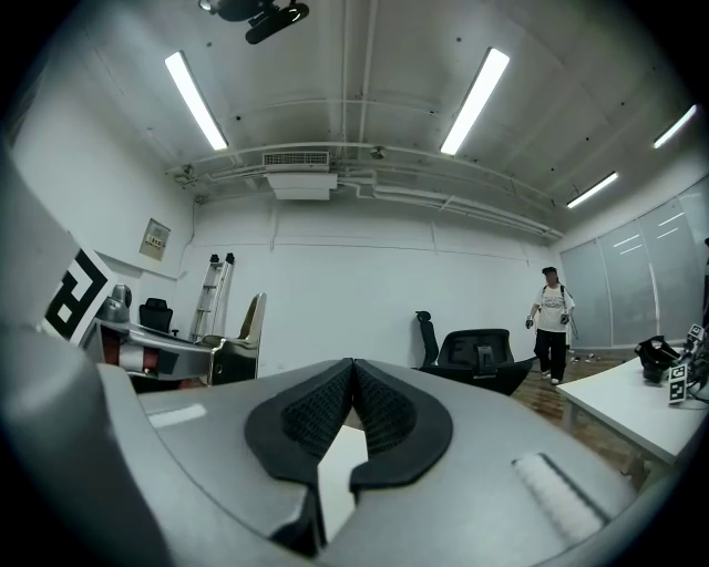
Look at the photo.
[request] How far from the camera would you say point (476, 167) is? A rough figure will do. Tell me briefly.
[reply] Around 748 centimetres.
[request] what depth is point (493, 167) at
A rough figure will do. Tell me briefly.
[reply] Point (493, 167) sits about 994 centimetres away.
[request] What is the direct line distance between point (423, 337) and point (345, 203)? A rough figure will do. Tell me briefly.
[reply] Somewhere around 1041 centimetres.
[request] Who's closer to the camera, point (363, 338) or point (422, 244)? Tell me briefly.
[reply] Point (363, 338) is closer.
